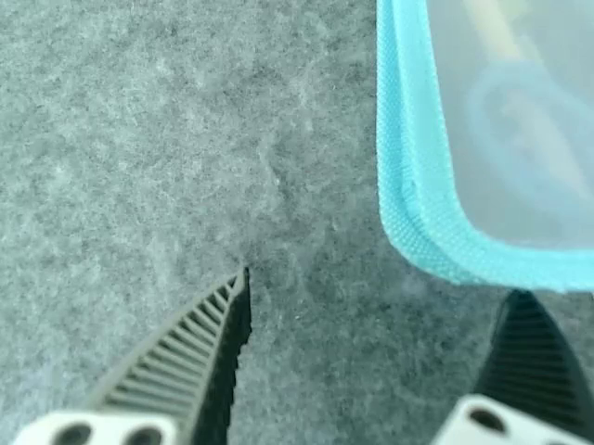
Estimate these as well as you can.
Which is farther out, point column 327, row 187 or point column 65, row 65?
point column 65, row 65

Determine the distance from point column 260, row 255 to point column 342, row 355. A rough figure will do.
approximately 5 centimeters

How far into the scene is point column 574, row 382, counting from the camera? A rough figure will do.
approximately 8 centimeters

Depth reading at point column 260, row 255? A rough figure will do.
approximately 15 centimeters

